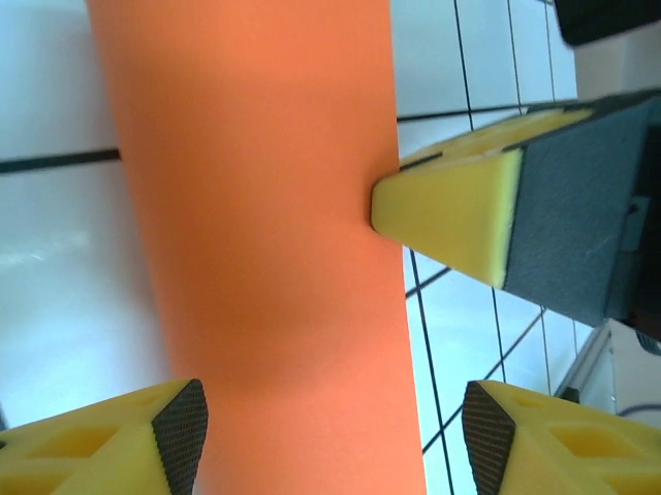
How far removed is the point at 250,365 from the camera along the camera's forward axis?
0.385 ft

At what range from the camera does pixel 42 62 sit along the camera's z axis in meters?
0.115

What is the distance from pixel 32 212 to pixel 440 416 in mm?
250

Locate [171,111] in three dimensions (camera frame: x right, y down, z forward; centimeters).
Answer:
(-3.9, -3.5, 10.2)

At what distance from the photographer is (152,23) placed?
9.7 cm

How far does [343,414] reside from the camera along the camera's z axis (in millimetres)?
126

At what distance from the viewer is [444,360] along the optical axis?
272mm

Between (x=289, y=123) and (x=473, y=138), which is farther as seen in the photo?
(x=473, y=138)

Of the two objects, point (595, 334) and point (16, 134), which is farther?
point (595, 334)

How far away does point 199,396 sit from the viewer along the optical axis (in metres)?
0.092

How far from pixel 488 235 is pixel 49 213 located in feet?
0.397

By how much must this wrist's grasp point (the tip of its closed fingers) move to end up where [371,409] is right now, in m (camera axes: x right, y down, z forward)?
(0.012, 0.017, 0.036)

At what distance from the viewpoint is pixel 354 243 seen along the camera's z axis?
0.391ft

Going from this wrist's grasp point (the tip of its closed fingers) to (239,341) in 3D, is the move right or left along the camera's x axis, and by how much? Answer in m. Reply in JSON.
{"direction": "left", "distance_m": 0.027}

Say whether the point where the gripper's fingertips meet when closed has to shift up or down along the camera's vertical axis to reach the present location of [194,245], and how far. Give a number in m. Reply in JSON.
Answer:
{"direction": "up", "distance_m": 0.035}

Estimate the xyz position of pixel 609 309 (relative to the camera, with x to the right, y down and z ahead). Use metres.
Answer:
(0.079, 0.017, 0.113)

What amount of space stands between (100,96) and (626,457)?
154mm

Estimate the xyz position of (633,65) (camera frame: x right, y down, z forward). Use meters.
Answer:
(0.385, -0.233, 0.511)

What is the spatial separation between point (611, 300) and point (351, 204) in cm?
7.7

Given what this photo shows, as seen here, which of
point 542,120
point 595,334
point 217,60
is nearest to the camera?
point 217,60

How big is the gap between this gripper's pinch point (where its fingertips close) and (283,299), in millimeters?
32

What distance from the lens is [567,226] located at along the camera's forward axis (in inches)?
3.97

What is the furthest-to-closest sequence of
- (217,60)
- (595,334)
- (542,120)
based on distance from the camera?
1. (595,334)
2. (542,120)
3. (217,60)

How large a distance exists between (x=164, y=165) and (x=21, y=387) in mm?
74

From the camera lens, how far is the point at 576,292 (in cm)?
10.6

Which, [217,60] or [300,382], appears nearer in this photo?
[217,60]

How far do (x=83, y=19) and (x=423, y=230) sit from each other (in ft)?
0.393
